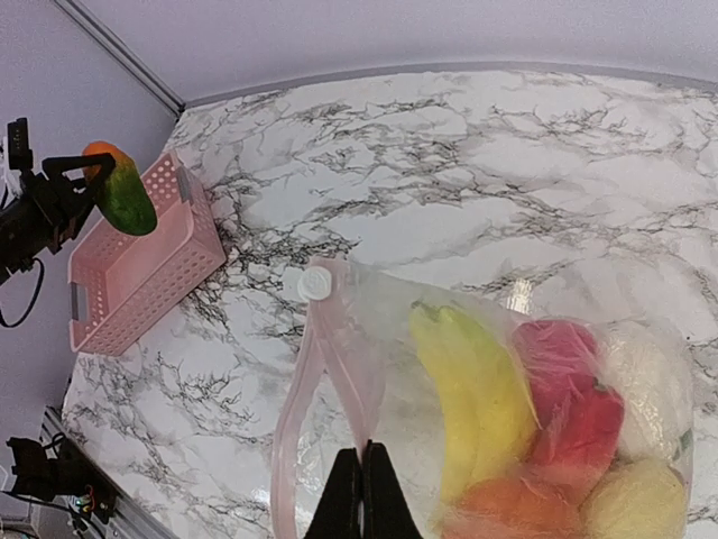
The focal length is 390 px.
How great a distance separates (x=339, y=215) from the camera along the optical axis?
0.464m

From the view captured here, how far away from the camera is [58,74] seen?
1.782 ft

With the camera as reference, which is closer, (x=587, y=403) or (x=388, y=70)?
(x=587, y=403)

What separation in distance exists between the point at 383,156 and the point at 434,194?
0.093 m

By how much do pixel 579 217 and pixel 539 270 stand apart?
74 mm

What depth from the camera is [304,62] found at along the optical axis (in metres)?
0.600

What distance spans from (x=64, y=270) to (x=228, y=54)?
0.529m

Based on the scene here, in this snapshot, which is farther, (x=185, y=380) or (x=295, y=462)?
(x=185, y=380)

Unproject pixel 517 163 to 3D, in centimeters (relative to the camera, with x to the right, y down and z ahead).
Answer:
(18.7, -11.5, 39.5)

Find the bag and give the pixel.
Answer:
[338, 372]

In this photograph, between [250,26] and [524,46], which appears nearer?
[524,46]

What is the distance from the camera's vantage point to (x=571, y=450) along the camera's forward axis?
178mm

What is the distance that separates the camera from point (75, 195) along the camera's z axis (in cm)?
30.1

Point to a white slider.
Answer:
(315, 286)

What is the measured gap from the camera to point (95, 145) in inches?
13.13

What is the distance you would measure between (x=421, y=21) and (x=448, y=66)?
0.076 metres

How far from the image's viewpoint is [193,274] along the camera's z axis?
49.2cm

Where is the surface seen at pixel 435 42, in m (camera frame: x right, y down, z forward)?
(0.124, -0.324, 0.488)

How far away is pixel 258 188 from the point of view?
0.543 meters
